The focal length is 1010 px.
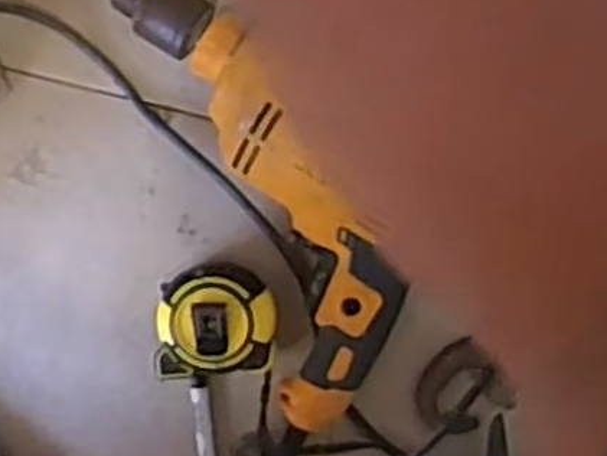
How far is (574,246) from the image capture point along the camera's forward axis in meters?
0.234

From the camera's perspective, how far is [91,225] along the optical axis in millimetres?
680

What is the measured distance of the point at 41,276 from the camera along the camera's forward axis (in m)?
0.686

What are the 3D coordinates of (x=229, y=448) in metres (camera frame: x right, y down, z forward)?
(-0.045, 0.144, 0.686)

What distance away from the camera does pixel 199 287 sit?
641mm

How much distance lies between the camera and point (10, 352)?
69.4 centimetres

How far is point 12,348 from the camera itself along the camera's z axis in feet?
2.275

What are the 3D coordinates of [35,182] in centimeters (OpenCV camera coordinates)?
(-16.5, -2.9, 67.7)

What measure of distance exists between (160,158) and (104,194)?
43mm

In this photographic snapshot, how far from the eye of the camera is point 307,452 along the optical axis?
2.267 feet

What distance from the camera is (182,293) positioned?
0.643m

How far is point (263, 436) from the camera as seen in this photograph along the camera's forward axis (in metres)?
0.659

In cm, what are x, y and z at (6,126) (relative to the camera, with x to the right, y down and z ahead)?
(-18.2, -6.4, 67.4)

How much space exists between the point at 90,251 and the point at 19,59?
12.7cm
